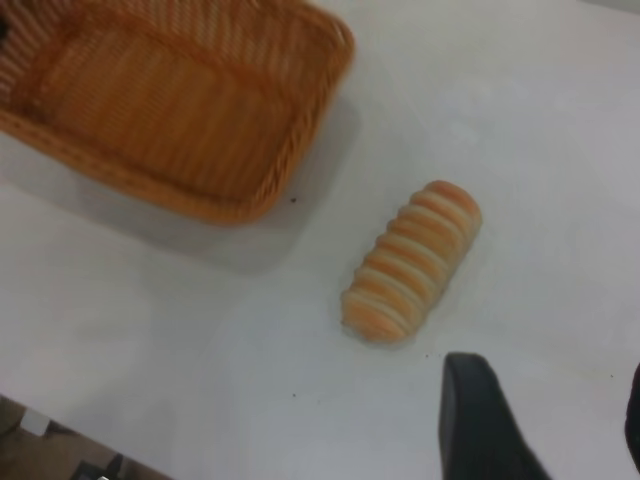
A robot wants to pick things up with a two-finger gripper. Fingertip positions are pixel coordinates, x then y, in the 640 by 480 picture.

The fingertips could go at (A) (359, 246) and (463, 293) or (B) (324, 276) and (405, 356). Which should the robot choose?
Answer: A

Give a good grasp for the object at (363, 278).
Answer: [[365, 241], [459, 291]]

